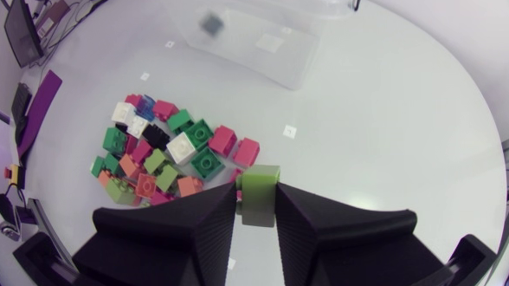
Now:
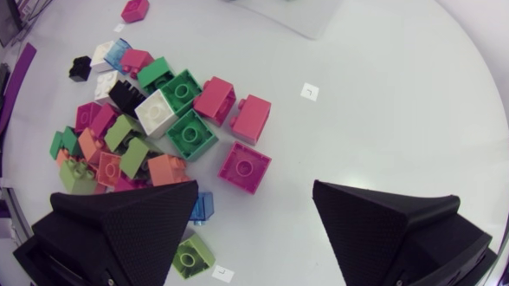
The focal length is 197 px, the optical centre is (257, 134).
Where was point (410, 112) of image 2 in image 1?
[375, 138]
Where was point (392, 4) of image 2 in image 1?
[368, 43]
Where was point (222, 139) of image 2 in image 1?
[227, 166]
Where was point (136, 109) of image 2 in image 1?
[167, 145]
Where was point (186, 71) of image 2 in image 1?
[202, 120]
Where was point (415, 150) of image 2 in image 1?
[379, 169]
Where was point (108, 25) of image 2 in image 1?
[135, 72]
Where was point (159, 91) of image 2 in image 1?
[184, 133]
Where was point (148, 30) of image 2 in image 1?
[169, 82]
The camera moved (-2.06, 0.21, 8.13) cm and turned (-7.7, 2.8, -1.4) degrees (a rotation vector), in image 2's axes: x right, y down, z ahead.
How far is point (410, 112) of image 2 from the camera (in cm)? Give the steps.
In image 1: (375, 138)
Lens distortion: too large to triangulate
Estimated depth ≈ 18.4 cm
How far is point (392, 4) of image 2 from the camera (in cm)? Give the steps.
In image 1: (368, 43)
Lens distortion: too large to triangulate
Estimated depth ≈ 22.3 cm
